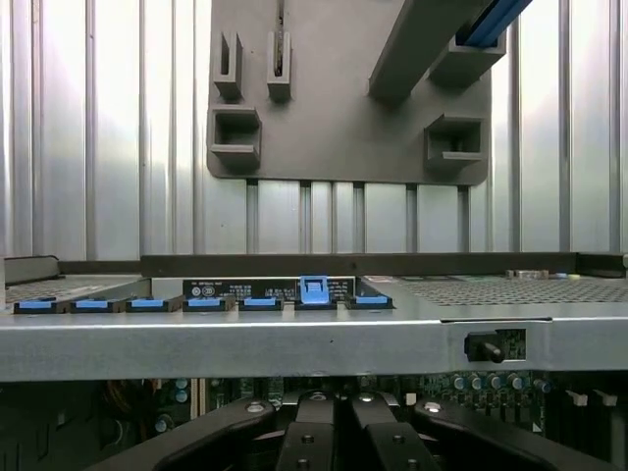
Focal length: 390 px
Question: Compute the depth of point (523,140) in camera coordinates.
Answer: ~29.3 cm

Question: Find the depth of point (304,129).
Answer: ~28.5 cm

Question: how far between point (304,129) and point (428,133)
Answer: ~9.0 cm

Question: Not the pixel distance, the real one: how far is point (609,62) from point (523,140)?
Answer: ~9.2 cm

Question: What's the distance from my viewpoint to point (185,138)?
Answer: ~28.6 cm

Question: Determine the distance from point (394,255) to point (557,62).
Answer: ~19.9 cm

